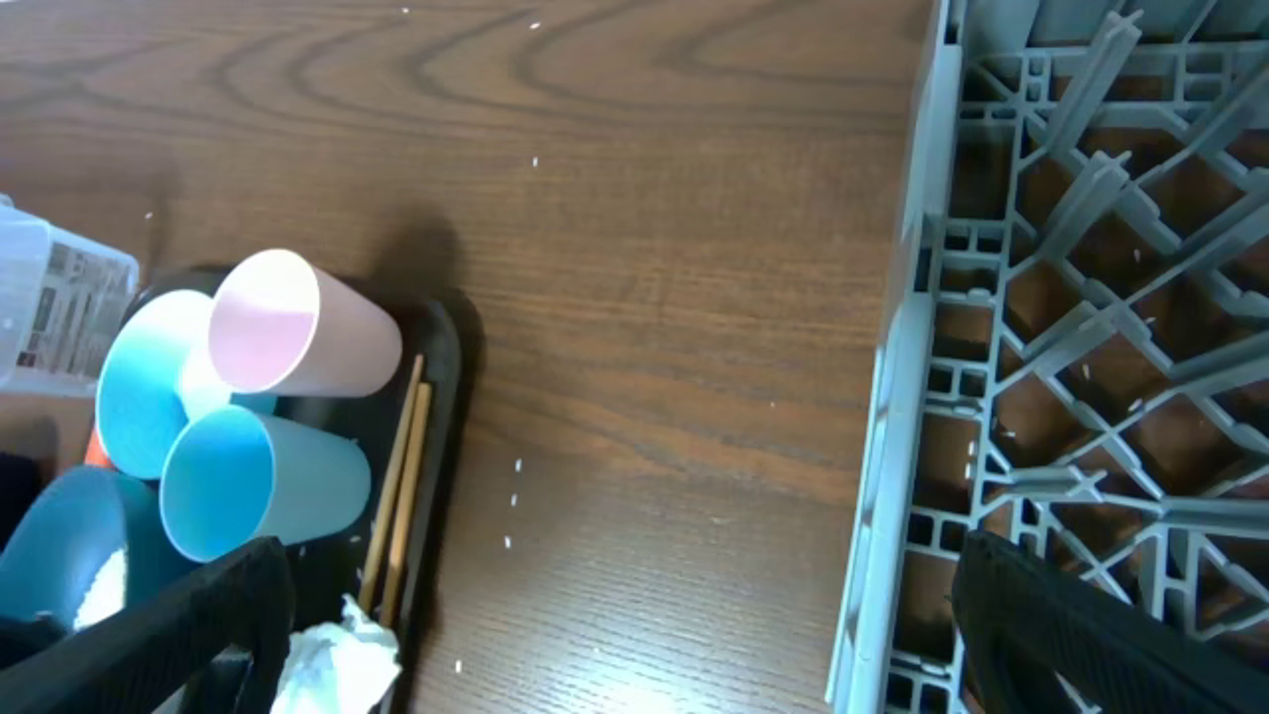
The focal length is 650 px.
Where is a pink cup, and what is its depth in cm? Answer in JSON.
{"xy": [302, 338], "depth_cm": 35.1}
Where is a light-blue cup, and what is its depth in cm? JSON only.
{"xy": [306, 498], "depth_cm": 33.2}
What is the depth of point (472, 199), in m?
0.41
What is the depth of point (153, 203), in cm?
51.6
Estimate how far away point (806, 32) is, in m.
0.36
